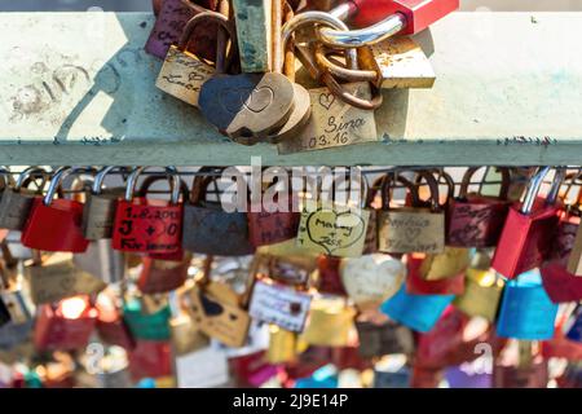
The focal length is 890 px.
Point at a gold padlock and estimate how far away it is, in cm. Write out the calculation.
Location: (480, 294)
Edge pixels: (476, 316), (485, 271)
Size in the image = √((485 - 476)² + (316 - 271)²) = 46 px
True size ≈ 2.9 cm
Depth = focal length · true size / size in the image = 890 · 2.9 / 46 = 56.1 cm
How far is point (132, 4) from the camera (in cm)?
80.3
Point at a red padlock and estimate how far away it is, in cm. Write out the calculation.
Location: (528, 229)
Edge pixels: (507, 277), (559, 168)
Size in the image = √((559 - 507)² + (277 - 168)²) = 121 px
True size ≈ 6.3 cm
Depth = focal length · true size / size in the image = 890 · 6.3 / 121 = 46.3 cm
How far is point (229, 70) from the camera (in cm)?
38.3
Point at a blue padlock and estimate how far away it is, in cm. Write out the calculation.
Location: (415, 309)
Edge pixels: (380, 308), (445, 308)
Size in the image = 445 - 380 = 65 px
True size ≈ 4.1 cm
Depth = focal length · true size / size in the image = 890 · 4.1 / 65 = 56.1 cm
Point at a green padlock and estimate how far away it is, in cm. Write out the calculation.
Location: (146, 321)
Edge pixels: (123, 311), (170, 333)
Size in the image = √((170 - 123)² + (333 - 311)²) = 52 px
True size ≈ 3.7 cm
Depth = focal length · true size / size in the image = 890 · 3.7 / 52 = 63.3 cm
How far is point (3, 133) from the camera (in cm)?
38.9
